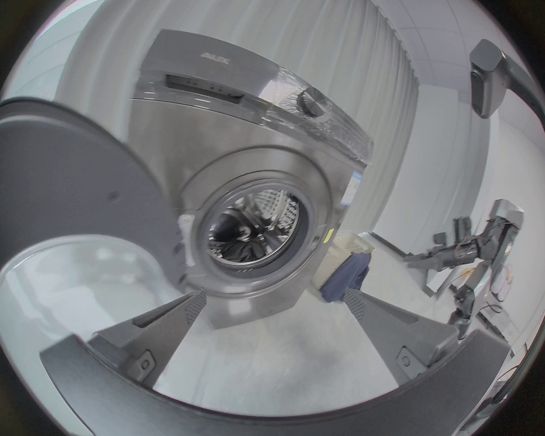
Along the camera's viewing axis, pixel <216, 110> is 18.4 centimetres out.
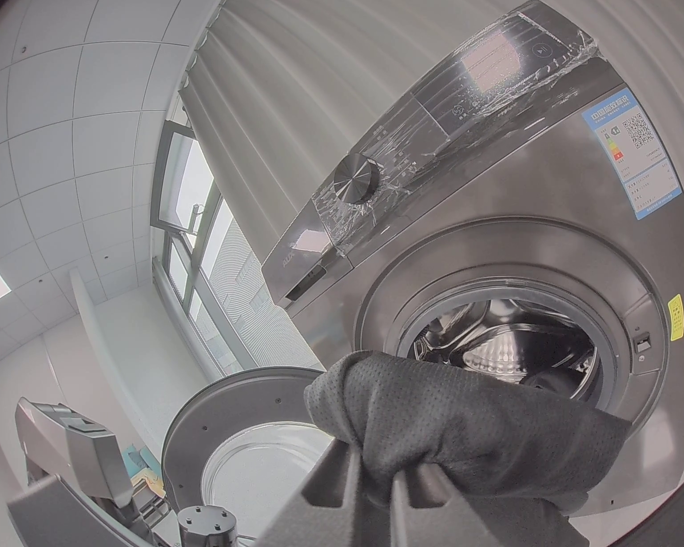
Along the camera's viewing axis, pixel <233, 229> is 192.4 centimetres out.
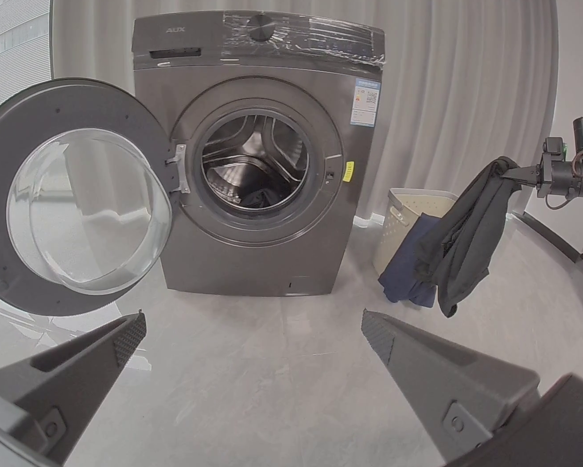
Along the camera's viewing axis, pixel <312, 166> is 56.9 centimetres out.
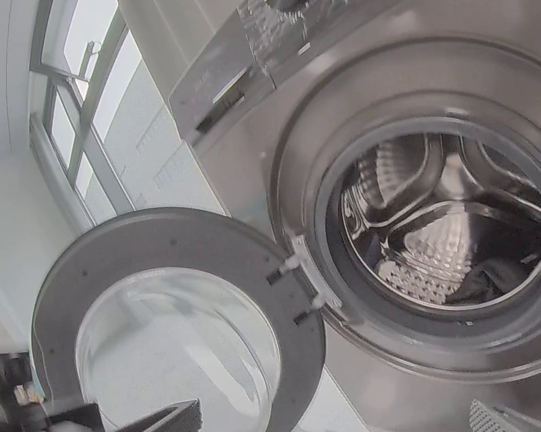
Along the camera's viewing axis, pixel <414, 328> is 36.8 centimetres out.
